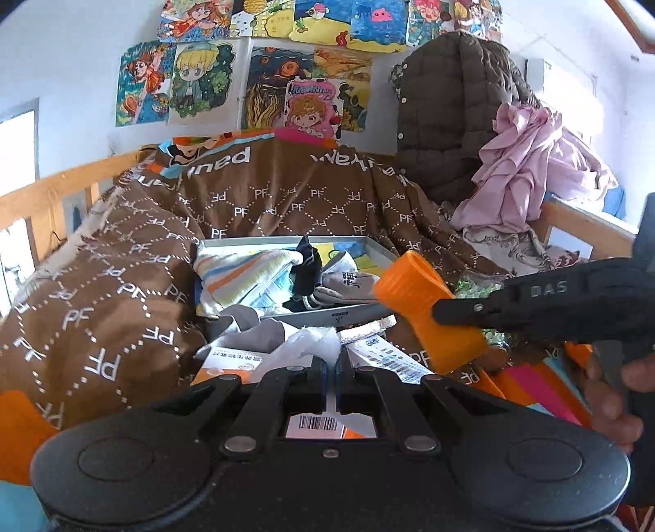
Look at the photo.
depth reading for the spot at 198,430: 62 mm.
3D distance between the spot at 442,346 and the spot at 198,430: 164 mm.
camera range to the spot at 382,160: 1187 mm.
